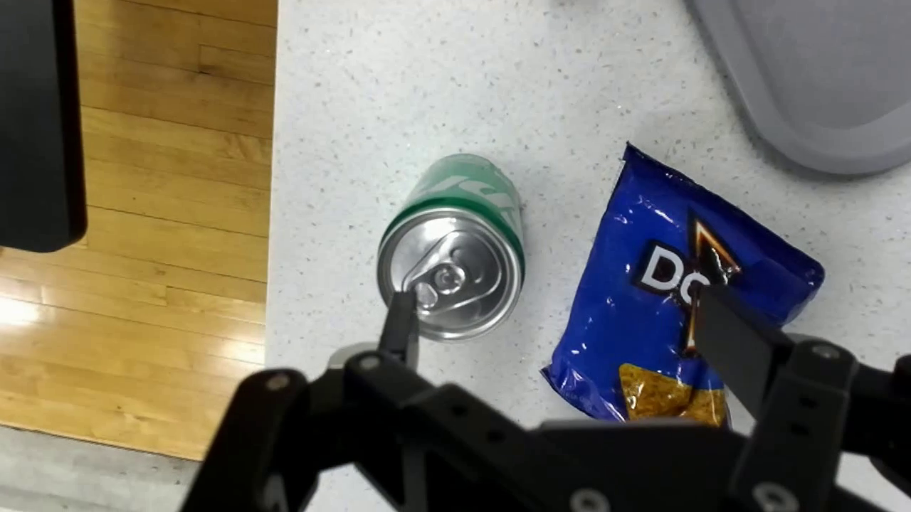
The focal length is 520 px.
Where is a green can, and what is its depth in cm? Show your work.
Location: (455, 242)
Edge pixels: (400, 211), (520, 291)
Span in the image = √((520 − 400)² + (291 − 211)²) = 144 px
Real span ≈ 5.3 cm
Distance = focal length × real span ÷ span in the image = 520 × 5.3 ÷ 144 = 19.1 cm
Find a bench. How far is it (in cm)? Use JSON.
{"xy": [342, 127], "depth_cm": 28.0}
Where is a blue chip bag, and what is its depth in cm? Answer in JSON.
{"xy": [634, 306], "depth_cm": 26.1}
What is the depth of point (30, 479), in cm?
155.3
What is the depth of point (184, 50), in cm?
112.2
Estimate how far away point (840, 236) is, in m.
0.280
